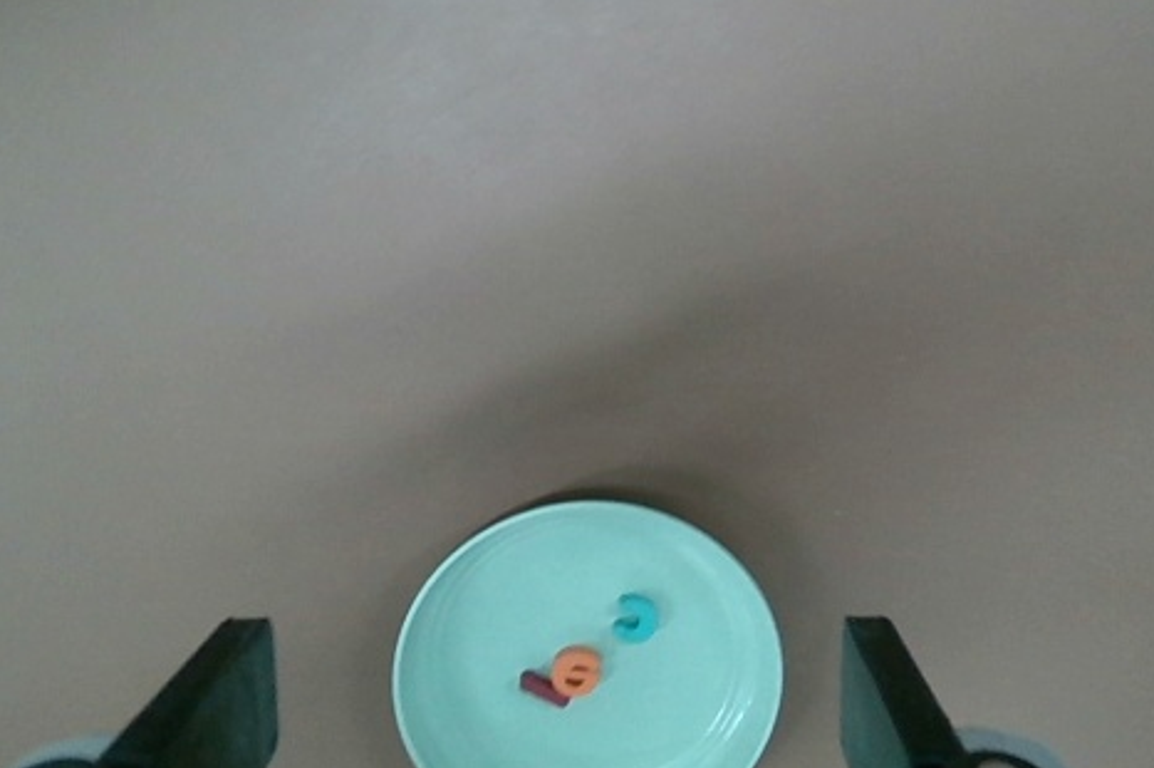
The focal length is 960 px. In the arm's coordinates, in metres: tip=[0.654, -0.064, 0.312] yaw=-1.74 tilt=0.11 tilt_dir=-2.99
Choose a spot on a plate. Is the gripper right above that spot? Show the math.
Plate: pixel (627, 766)
Spot straight below the gripper: (578, 279)
Error right in the image ≈ 0.020 m
Error up in the image ≈ -0.265 m
Image right, in the arm's axes = (cos(yaw), sin(yaw)) = (cos(-1.74), sin(-1.74)) = (-0.168, -0.986)
Image up, in the arm's axes = (-sin(yaw), cos(yaw)) = (0.986, -0.168)
Move = error right × image right + error up × image up = 0.020 × (-0.168, -0.986) + (-0.265) × (0.986, -0.168) = (-0.265, 0.025) m
Goal = tip + move = (0.654, -0.064) + (-0.265, 0.025) = (0.389, -0.039) m
Distance to move = √((-0.265)² + 0.025²) = 0.266 m
Lined up (within 0.02 m)? 0.266 ≥ 0.02, so no
